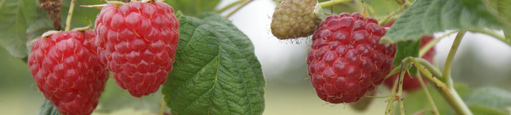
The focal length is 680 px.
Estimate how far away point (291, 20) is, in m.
0.175
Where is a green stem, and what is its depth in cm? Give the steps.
Position in the image: (452, 58)
Edges: (444, 82), (460, 31)
Apparent span = sqrt((460 - 444)^2 + (82 - 31)^2) = 53 px
True span ≈ 1.5 cm
Distance from the camera = focal length * true span / apparent span = 680 * 1.5 / 53 = 19.2 cm
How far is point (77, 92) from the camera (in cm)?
17.5
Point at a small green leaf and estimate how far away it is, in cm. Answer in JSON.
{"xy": [407, 52], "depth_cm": 18.5}
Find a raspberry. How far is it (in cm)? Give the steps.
Position in the image: (348, 58)
Edges: (325, 100), (369, 18)
Apparent span = sqrt((369 - 325)^2 + (100 - 18)^2) = 93 px
True span ≈ 2.2 cm
Distance from the camera = focal length * true span / apparent span = 680 * 2.2 / 93 = 16.1 cm
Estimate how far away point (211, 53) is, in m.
0.181
